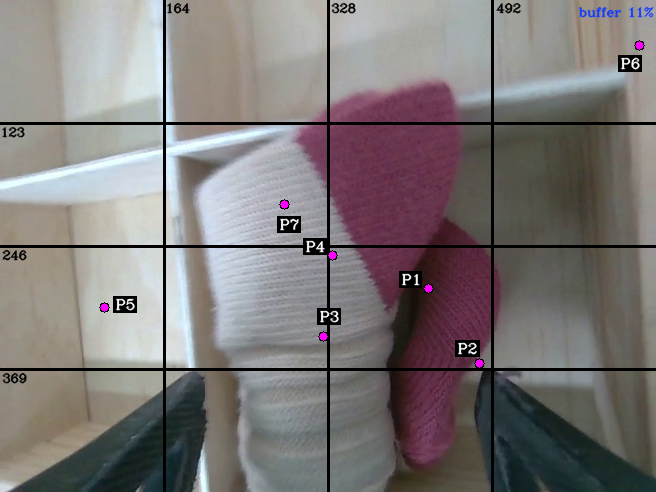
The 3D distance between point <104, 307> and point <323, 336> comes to 0.145 metres.
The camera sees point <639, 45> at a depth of 0.074 metres.
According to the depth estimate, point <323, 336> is 0.090 metres from the camera.
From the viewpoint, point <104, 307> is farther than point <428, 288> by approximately 0.084 metres.
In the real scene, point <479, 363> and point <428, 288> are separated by 0.042 metres, point to point.
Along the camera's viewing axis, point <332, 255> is 0.087 metres out.
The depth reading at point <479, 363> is 0.128 metres.
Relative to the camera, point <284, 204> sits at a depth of 0.088 metres.
